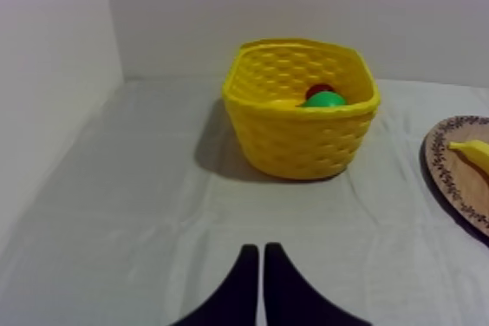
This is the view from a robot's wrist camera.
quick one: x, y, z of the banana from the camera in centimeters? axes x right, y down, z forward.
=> (34.0, -1.7, 41.2)
